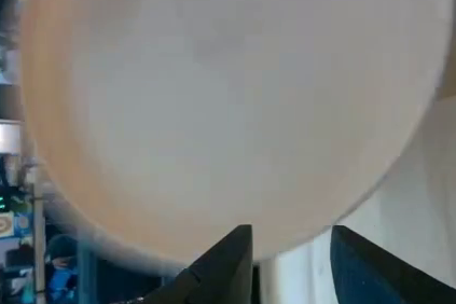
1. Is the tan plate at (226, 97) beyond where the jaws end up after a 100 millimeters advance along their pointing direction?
no
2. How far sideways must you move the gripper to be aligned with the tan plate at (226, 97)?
left 2.6 centimeters
